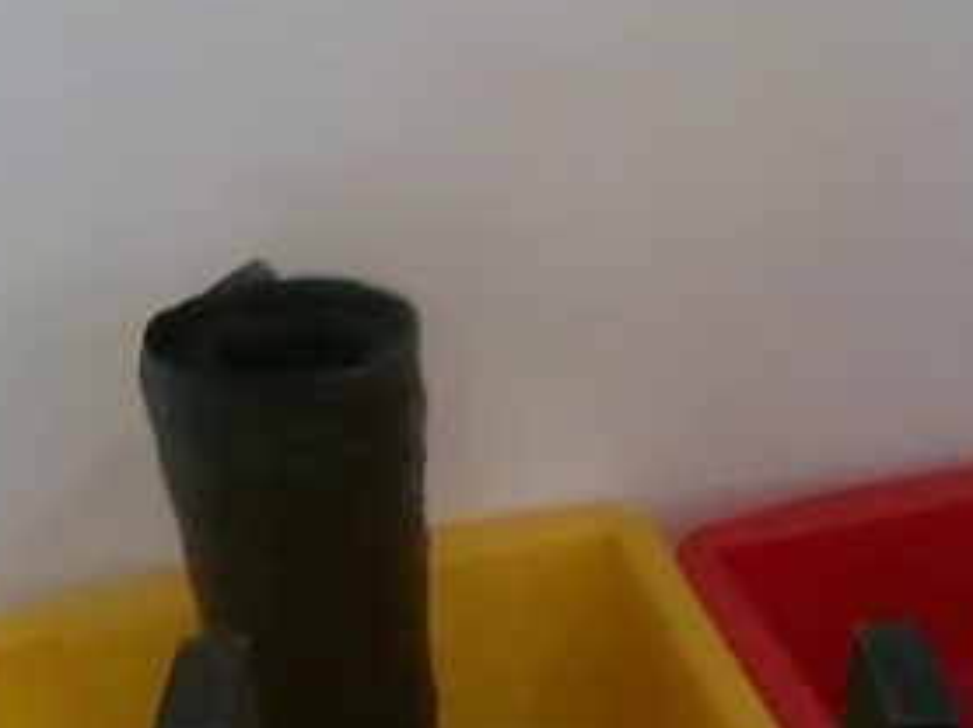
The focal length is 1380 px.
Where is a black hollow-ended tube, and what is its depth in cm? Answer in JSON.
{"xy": [309, 617], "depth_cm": 26.2}
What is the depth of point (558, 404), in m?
0.355
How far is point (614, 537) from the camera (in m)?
0.373
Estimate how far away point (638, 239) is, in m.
0.327
